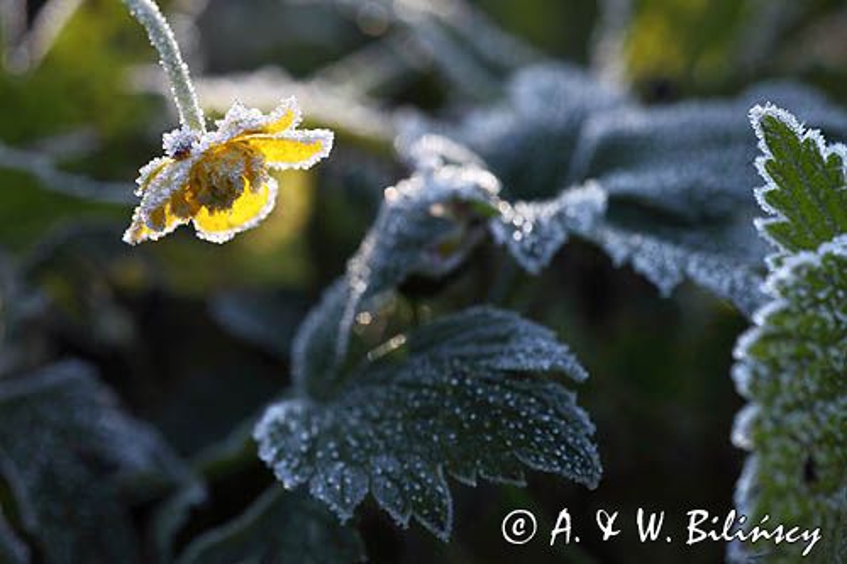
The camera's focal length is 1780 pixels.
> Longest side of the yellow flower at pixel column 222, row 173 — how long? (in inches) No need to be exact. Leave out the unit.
1
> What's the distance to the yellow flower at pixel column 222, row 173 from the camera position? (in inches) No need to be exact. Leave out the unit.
7
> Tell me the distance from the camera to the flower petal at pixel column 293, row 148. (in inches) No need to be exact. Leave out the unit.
8
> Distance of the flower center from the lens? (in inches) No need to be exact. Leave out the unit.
7
